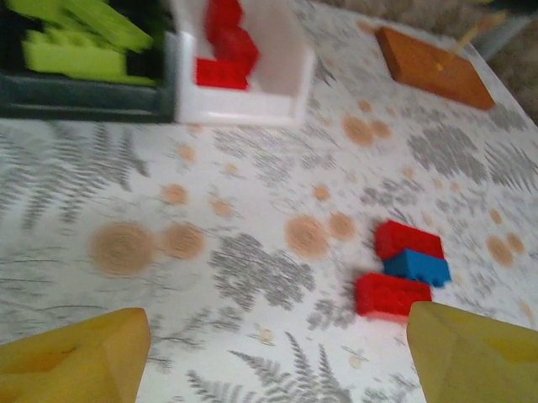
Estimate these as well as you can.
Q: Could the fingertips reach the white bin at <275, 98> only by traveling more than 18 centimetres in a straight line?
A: yes
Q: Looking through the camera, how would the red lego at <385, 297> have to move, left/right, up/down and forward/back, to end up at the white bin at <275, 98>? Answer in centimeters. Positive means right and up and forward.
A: -8.7, 16.8, 3.4
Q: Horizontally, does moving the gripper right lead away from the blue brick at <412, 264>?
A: no
